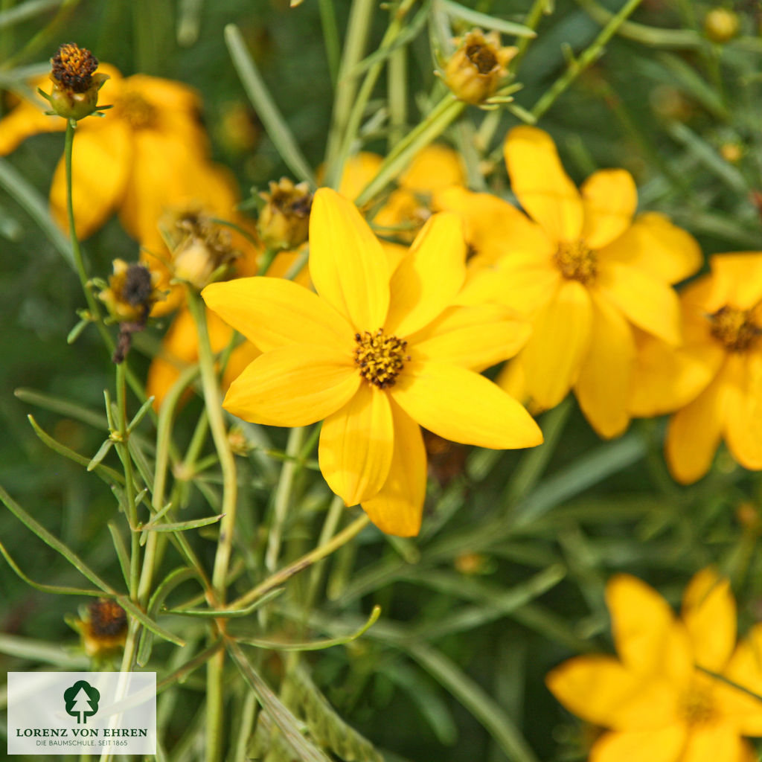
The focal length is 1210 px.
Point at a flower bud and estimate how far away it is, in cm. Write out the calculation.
Pixel: (74, 82)
Edge pixels: (73, 42), (75, 120)
Size in pixels = sqrt((75 - 73)^2 + (120 - 42)^2) = 78 px
Real size ≈ 1.0 cm
Distance from the camera = focal length * real size / size in pixels = 1210 * 1.0 / 78 = 15.5 cm
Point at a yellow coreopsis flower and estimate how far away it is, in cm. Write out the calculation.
Pixel: (376, 359)
Edge pixels: (312, 213), (498, 447)
Size in pixels = sqrt((498 - 312)^2 + (447 - 213)^2) = 299 px
Real size ≈ 4.1 cm
Distance from the camera = focal length * real size / size in pixels = 1210 * 4.1 / 299 = 16.6 cm
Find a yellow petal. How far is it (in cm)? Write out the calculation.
Pixel: (463, 406)
Edge pixels: (398, 380), (541, 440)
Size in pixels = sqrt((541 - 398)^2 + (440 - 380)^2) = 155 px
Real size ≈ 2.1 cm
Distance from the camera = focal length * real size / size in pixels = 1210 * 2.1 / 155 = 16.4 cm
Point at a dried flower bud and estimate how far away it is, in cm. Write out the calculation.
Pixel: (197, 247)
Edge pixels: (173, 210), (219, 278)
Size in pixels = sqrt((219 - 173)^2 + (278 - 210)^2) = 82 px
Real size ≈ 1.2 cm
Distance from the camera = focal length * real size / size in pixels = 1210 * 1.2 / 82 = 17.7 cm
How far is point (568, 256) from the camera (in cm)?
19.2
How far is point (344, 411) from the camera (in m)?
0.166
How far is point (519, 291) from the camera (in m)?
0.184
